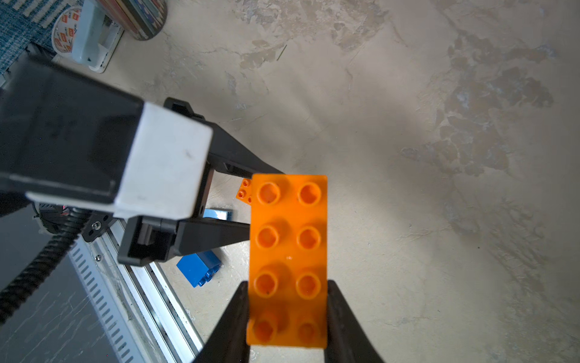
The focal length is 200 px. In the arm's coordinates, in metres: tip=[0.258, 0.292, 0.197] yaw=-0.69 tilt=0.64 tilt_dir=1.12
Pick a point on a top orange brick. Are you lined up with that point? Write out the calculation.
Top orange brick: pixel (288, 239)
Where the gripper would land if lowered straight down: (288, 296)
Offset right in the picture ≈ 0.003 m
Offset up in the picture ≈ 0.026 m
Picture right, in the arm's axes = (cos(yaw), sin(yaw)) = (cos(-0.69), sin(-0.69)) = (0.771, -0.637)
Picture up, in the arm's axes = (-sin(yaw), cos(yaw)) = (0.637, 0.771)
Move = offset right × picture right + offset up × picture up = 0.003 × (0.771, -0.637) + 0.026 × (0.637, 0.771) = (0.019, 0.018) m
New position = tip + move = (0.258, 0.292) + (0.019, 0.018) = (0.277, 0.310) m
Length of the move = √(0.019² + 0.018²) = 0.026 m
Lined up (within 0.02 m)? 0.026 ≥ 0.02, so no
